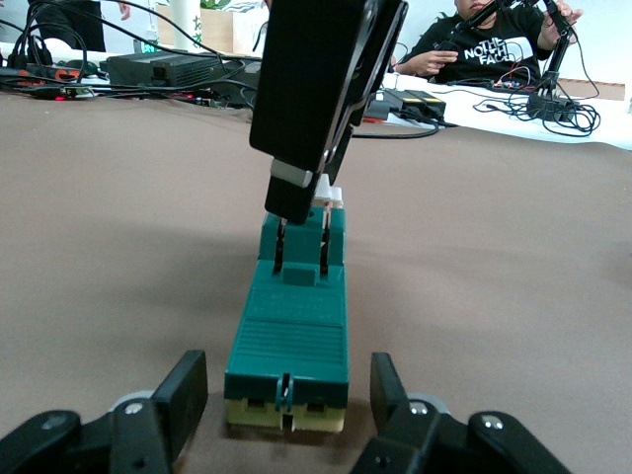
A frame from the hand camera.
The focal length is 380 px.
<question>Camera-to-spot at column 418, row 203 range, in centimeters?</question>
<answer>That's 33.7 centimeters.</answer>
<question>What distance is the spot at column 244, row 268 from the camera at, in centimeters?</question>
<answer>The depth is 23.2 centimeters.</answer>
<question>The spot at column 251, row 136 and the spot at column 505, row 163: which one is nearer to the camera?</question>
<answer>Pretty sure it's the spot at column 251, row 136.</answer>
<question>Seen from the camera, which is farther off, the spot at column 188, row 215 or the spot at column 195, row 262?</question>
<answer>The spot at column 188, row 215 is deeper.</answer>
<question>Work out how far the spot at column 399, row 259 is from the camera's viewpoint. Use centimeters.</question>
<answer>Close to 25.5 centimeters.</answer>
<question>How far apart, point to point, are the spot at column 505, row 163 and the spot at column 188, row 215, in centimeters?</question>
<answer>About 38.1 centimeters, straight-line.</answer>
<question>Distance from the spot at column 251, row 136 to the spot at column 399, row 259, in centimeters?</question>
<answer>Around 14.4 centimeters, point to point.</answer>
